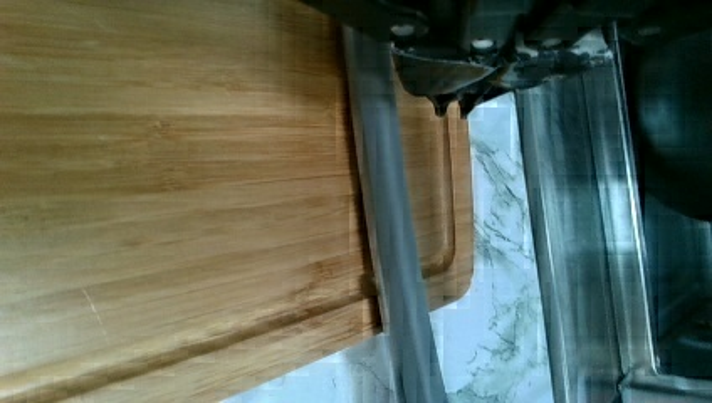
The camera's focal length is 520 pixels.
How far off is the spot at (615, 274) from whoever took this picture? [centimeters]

~31.4 centimetres.

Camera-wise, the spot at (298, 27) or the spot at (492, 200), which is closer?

The spot at (298, 27).

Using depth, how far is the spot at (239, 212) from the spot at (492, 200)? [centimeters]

~17.6 centimetres.

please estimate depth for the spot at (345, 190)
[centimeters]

~19.3 centimetres.

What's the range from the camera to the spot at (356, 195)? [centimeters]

~19.7 centimetres.

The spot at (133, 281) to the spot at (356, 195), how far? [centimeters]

~8.6 centimetres.

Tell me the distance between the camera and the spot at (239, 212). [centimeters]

~16.3 centimetres.

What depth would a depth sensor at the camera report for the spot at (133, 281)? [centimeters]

~14.0 centimetres.

